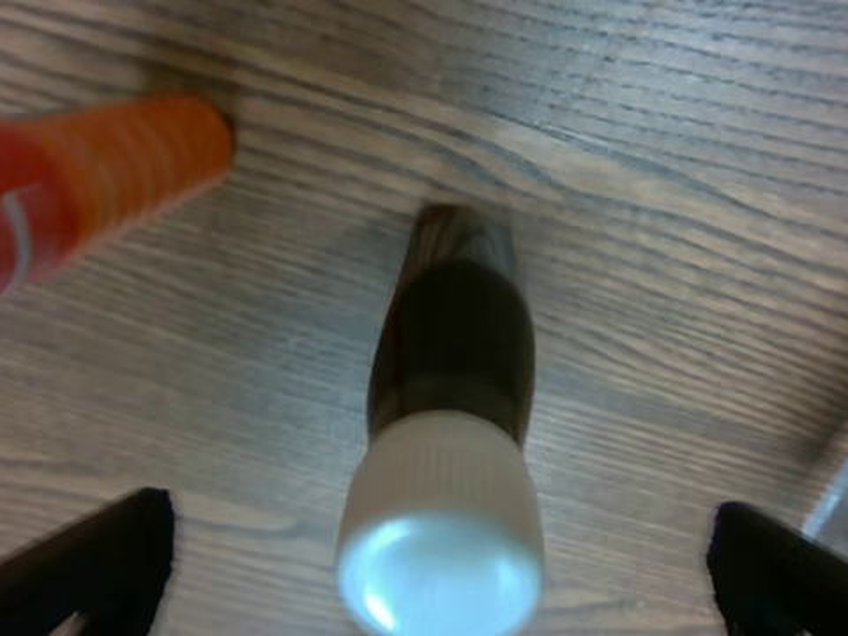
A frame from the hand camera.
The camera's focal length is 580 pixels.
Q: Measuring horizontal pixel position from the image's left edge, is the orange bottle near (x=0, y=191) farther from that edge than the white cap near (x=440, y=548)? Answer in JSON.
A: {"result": "no"}
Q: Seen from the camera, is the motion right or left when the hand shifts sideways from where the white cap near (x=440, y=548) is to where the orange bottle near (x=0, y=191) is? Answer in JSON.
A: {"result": "left"}
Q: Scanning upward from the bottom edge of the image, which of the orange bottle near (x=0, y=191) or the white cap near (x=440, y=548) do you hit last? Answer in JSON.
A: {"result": "the orange bottle"}
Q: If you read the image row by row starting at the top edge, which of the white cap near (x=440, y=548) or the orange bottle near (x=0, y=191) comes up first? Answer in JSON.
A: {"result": "the orange bottle"}
